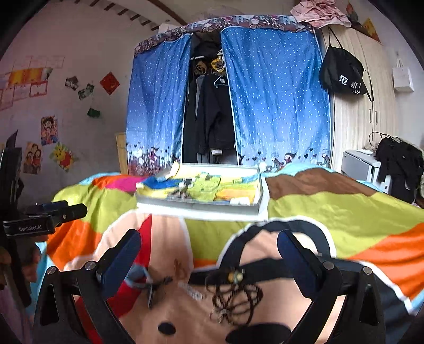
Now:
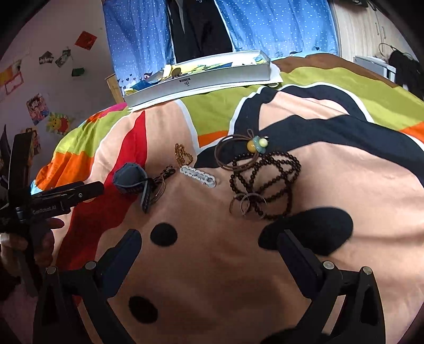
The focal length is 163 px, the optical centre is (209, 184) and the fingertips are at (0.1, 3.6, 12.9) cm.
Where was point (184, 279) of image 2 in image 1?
out of view
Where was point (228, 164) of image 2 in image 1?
[212, 286]
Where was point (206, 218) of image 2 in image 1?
[194, 321]
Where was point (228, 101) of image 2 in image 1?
[221, 235]
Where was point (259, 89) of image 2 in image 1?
[246, 227]
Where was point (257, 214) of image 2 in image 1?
[228, 322]
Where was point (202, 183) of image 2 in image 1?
[192, 296]
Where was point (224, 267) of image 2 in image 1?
out of view
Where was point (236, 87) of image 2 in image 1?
[230, 220]
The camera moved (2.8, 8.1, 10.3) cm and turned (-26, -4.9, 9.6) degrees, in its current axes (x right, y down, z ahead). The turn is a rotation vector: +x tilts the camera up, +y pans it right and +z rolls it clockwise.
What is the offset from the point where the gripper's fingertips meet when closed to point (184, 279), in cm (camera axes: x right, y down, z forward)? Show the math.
Match in image 1: out of view, so can't triangulate
Depth ≈ 11.8 cm
Right of the camera ≈ -2.1 cm
Down from the camera ≈ 8.0 cm
Offset = (right, down, depth) - fingertips = (-2.1, 8.0, 11.8) - (0.1, 3.6, 12.9) = (-2.2, 4.4, -1.1) cm
If I closed now, would that point be between the fingertips? no
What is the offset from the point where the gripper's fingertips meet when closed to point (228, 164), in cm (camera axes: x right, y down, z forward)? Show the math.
Match in image 1: (212, 286)
Lens distortion: too large to triangulate
Depth ≈ 21.8 cm
Right of the camera = (x - centre x) * depth / focal length = (228 - 209) * 21.8 / 163 = 2.5 cm
Down from the camera = (y - centre y) * depth / focal length = (164 - 184) * 21.8 / 163 = -2.7 cm
Offset = (right, down, depth) - fingertips = (2.5, -2.7, 21.8) - (0.1, 3.6, 12.9) = (2.4, -6.3, 8.9) cm
If I closed now, would that point be between the fingertips? no
